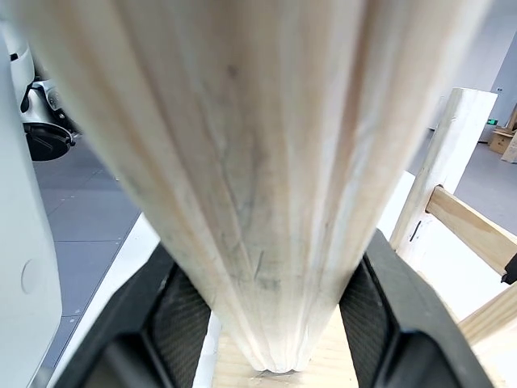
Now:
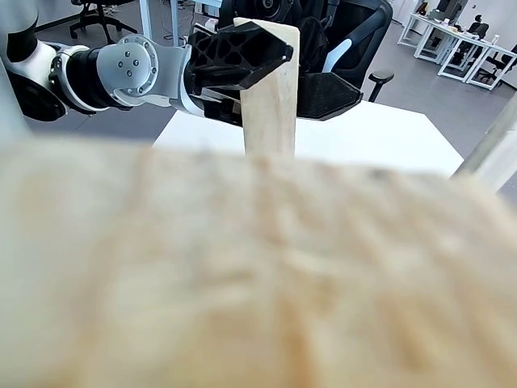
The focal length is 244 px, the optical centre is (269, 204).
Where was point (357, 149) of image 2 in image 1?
hidden
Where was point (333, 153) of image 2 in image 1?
hidden
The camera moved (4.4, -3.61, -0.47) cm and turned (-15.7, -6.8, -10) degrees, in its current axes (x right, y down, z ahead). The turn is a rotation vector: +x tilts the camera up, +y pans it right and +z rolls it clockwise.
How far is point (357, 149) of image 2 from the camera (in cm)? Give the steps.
Same point in image 1: hidden, so can't triangulate
Depth ≈ 55.2 cm
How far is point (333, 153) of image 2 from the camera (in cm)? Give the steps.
Same point in image 1: hidden, so can't triangulate
Depth ≈ 51.9 cm
